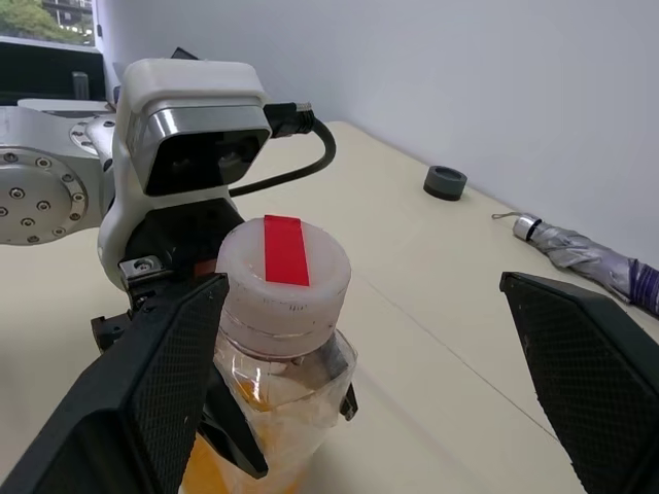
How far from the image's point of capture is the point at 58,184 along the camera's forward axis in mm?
203

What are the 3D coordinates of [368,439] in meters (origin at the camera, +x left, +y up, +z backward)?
(-0.030, -0.129, -0.271)

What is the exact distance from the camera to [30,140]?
0.630 feet

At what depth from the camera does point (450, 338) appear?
0.380 metres

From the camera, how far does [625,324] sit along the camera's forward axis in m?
0.069

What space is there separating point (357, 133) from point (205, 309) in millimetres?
877

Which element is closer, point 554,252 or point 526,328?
point 526,328

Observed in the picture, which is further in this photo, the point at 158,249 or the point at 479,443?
the point at 479,443

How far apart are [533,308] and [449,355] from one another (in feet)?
0.958

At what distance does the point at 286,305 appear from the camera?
0.389ft

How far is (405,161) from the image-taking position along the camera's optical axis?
0.816 metres

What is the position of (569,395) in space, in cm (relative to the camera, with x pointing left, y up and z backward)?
(-4.6, -2.8, -7.5)

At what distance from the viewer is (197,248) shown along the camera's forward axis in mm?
168

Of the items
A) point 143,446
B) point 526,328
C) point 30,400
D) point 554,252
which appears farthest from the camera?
point 554,252

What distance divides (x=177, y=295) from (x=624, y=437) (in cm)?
7.9

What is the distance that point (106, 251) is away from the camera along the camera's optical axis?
0.181m

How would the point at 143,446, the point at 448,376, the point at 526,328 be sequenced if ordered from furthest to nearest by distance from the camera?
the point at 448,376
the point at 526,328
the point at 143,446

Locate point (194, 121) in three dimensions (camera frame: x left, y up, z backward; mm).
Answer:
(42, 40, -130)

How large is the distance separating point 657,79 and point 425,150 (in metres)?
0.372

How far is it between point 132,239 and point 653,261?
677mm

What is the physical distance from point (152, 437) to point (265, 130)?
0.110m

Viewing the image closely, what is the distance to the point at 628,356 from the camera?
0.205 feet

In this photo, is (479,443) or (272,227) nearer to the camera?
(272,227)
